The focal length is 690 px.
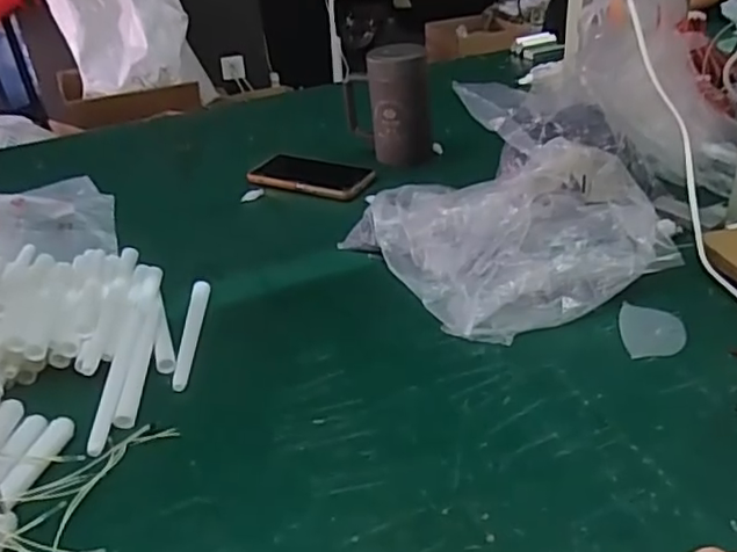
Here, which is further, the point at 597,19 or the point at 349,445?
the point at 597,19

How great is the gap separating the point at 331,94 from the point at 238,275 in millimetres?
528

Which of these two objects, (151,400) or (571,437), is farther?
(151,400)

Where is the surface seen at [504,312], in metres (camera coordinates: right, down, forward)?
(0.129, 0.035, 0.650)

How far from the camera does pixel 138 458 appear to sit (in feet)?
1.78

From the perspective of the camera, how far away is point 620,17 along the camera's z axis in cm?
75.4

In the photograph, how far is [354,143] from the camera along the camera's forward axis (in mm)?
1042

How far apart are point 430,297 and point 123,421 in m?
0.30

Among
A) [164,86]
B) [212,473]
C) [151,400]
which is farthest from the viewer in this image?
[164,86]

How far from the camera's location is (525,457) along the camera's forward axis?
0.51 metres

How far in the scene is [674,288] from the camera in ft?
2.22

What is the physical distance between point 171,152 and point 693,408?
807mm

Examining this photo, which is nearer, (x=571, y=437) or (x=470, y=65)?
(x=571, y=437)

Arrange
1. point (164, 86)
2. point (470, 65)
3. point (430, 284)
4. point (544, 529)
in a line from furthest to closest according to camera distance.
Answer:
point (164, 86), point (470, 65), point (430, 284), point (544, 529)

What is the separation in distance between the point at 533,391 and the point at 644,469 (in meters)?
0.11

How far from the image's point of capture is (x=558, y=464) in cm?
50.0

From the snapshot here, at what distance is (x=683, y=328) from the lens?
2.025 ft

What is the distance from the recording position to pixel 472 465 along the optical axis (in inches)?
19.82

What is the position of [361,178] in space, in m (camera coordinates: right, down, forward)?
(-0.009, -0.134, 0.941)

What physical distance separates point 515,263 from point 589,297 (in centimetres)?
7.5

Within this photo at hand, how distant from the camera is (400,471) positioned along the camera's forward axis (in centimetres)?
50.4

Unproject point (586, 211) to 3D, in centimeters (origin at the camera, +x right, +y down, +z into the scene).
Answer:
(22.0, -6.5, 69.0)

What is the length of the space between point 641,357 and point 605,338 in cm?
3.8
